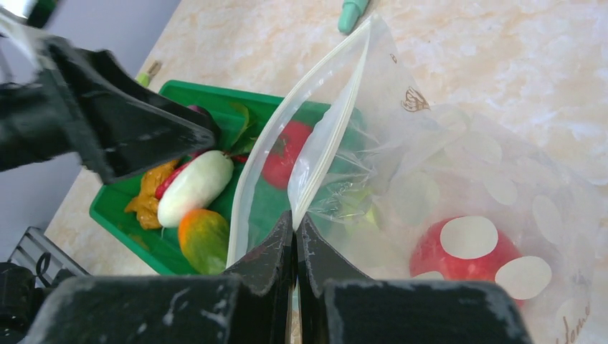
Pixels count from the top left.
Whats the length of the white radish at (197, 186)
(1) 5.0 in (2) 10.9 in (3) 1.1 in (4) 2.3 in
1

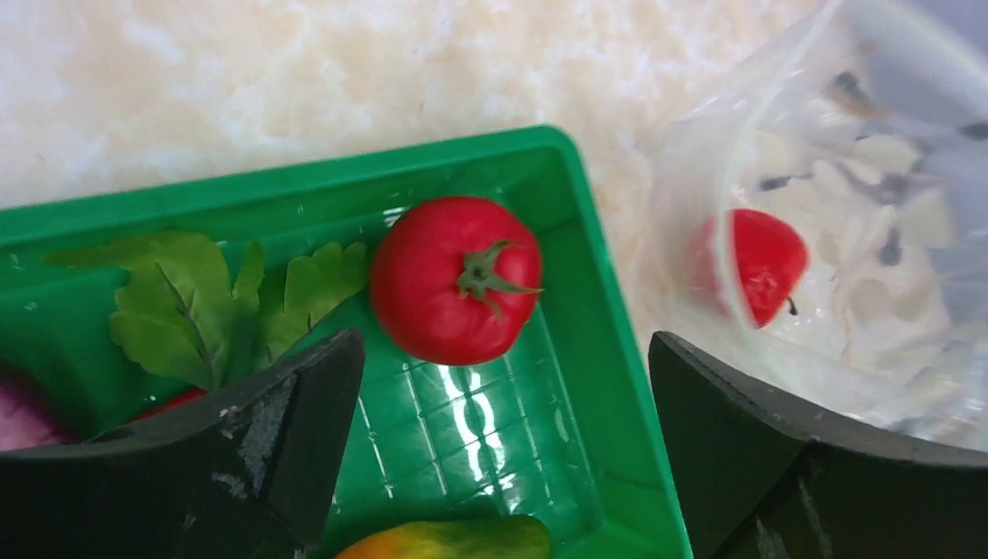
Whats the length of the leaf at (327, 274)
(1) 4.9 in (2) 2.4 in (3) 9.8 in
2

